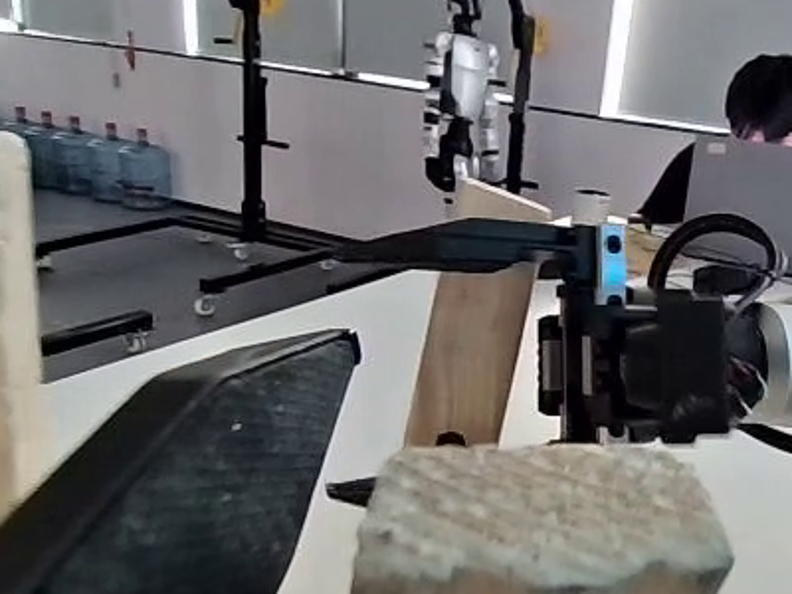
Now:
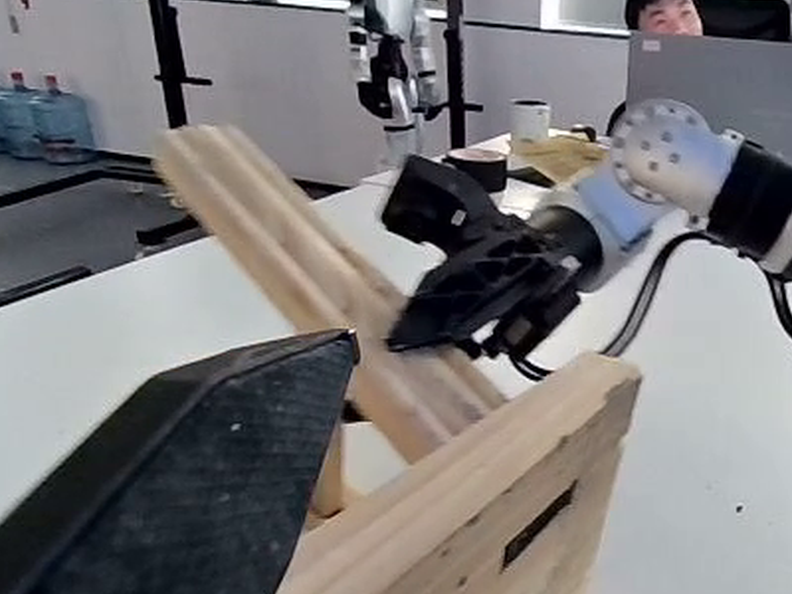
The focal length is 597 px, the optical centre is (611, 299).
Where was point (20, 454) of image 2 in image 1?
hidden
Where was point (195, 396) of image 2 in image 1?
on the gripper
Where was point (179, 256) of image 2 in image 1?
[255, 328]
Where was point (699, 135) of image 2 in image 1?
moved
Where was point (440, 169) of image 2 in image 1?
moved
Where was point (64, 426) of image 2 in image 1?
hidden
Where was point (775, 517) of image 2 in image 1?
out of view
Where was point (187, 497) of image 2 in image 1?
on the gripper
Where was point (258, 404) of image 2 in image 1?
on the gripper
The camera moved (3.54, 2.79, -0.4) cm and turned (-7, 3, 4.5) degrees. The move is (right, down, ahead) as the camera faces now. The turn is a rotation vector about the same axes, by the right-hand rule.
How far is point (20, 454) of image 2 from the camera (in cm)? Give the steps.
In image 1: hidden, so can't triangulate
Depth ≈ 33.1 cm
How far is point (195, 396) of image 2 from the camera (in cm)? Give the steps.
In image 1: it moves with the camera, so can't triangulate
Depth ≈ 6.4 cm
